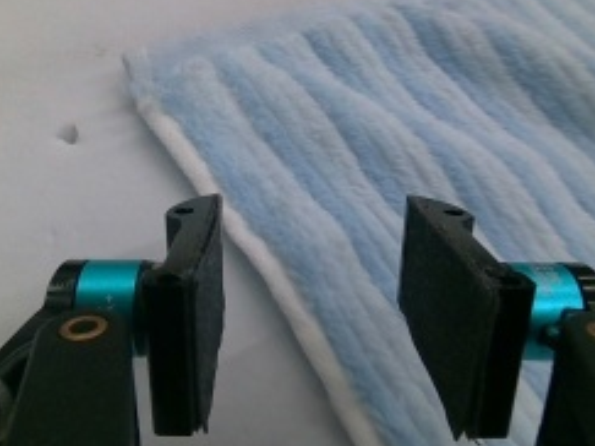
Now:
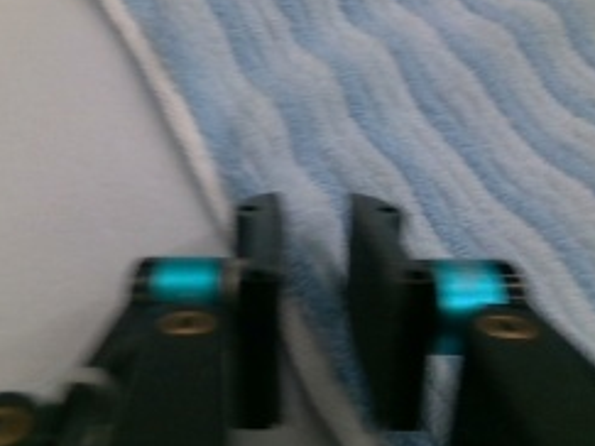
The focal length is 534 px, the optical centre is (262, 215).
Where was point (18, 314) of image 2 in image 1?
out of view
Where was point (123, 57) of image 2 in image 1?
hidden
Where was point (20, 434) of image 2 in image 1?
on the gripper
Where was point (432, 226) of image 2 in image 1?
out of view
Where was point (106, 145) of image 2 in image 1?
hidden
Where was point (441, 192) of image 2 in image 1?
hidden
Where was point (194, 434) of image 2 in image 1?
on the gripper
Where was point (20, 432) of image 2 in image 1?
on the gripper
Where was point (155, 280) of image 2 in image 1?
on the gripper
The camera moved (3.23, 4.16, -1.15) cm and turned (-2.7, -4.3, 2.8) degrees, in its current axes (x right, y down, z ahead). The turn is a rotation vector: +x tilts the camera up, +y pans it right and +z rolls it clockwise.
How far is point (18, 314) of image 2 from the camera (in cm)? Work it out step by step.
Same point in image 1: out of view, so can't triangulate
Estimated depth ≈ 10.6 cm
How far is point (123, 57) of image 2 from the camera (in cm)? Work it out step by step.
Same point in image 1: hidden, so can't triangulate
Estimated depth ≈ 14.4 cm
